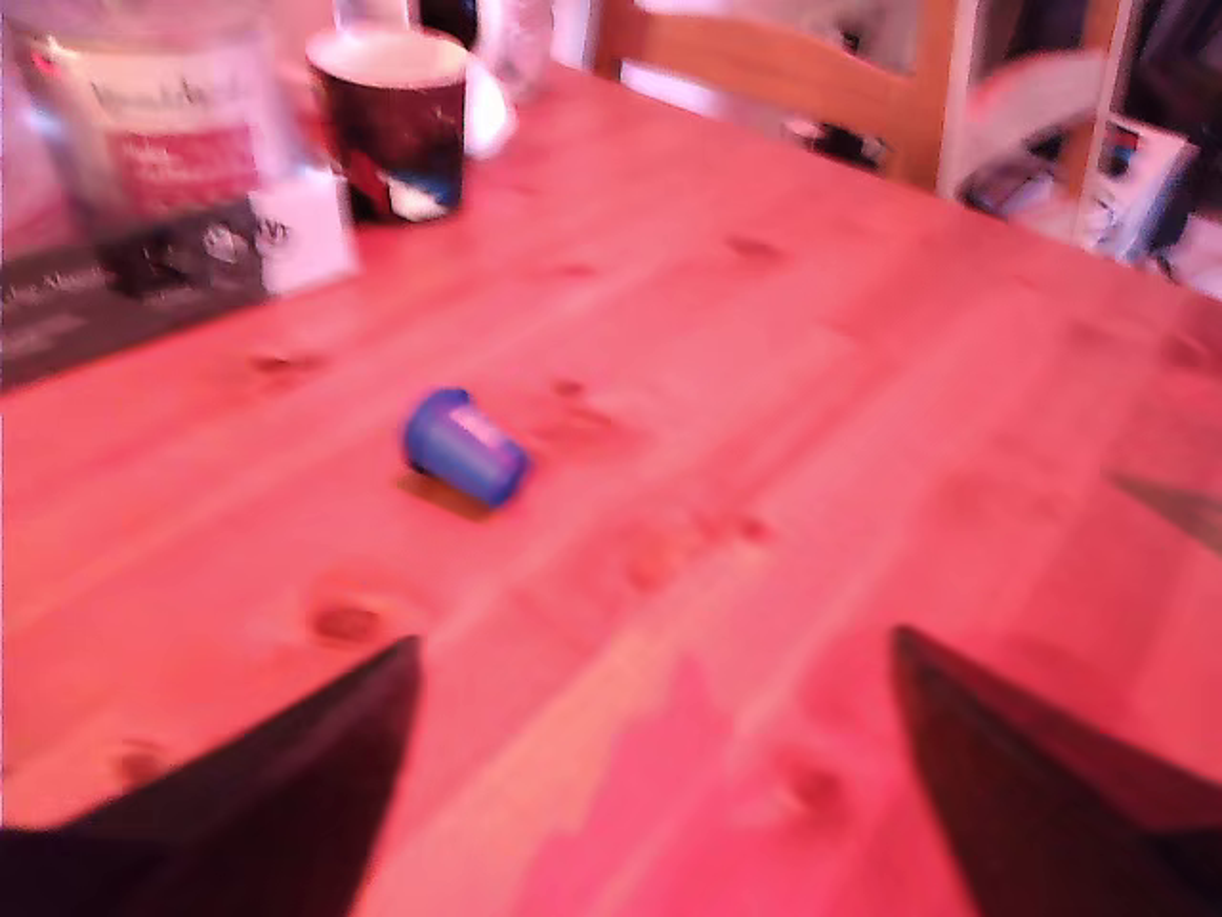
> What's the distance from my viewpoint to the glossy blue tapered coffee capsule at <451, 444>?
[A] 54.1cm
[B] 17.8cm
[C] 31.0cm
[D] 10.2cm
C
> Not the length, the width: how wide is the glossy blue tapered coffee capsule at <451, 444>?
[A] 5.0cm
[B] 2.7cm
B
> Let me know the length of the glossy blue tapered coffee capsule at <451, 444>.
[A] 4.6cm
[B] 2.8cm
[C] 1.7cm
A
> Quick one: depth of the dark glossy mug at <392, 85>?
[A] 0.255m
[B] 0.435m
B
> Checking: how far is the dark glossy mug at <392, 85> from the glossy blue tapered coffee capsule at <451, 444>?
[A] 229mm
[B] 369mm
A
